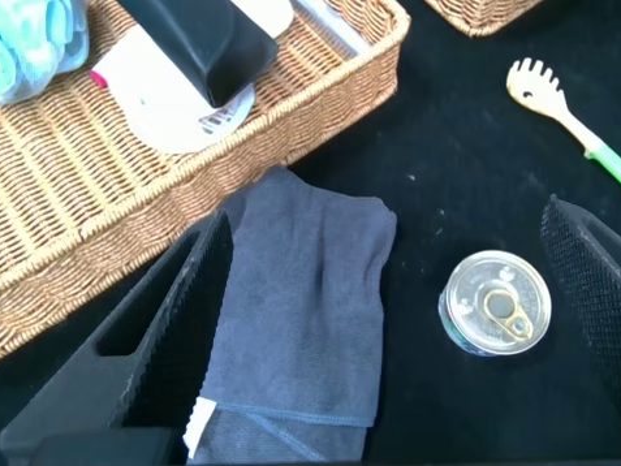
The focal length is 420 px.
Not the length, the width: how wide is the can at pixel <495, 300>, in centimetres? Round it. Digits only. 7
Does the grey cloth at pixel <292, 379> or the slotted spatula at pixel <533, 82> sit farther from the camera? slotted spatula
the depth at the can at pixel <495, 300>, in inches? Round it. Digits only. 10
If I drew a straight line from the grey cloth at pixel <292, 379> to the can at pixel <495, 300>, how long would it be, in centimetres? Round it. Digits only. 14
